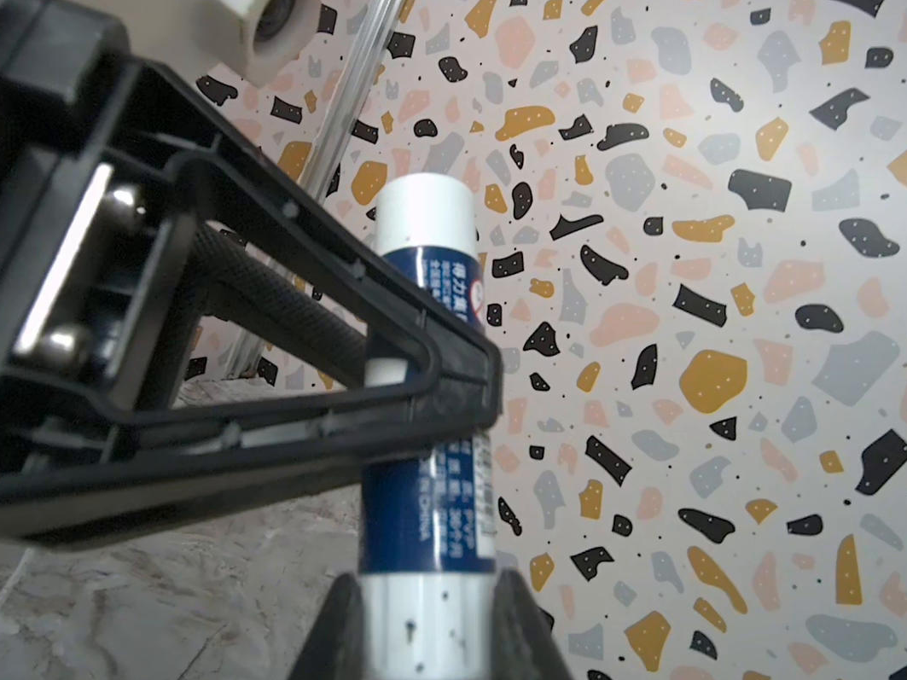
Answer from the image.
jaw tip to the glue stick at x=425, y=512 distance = 1.3 cm
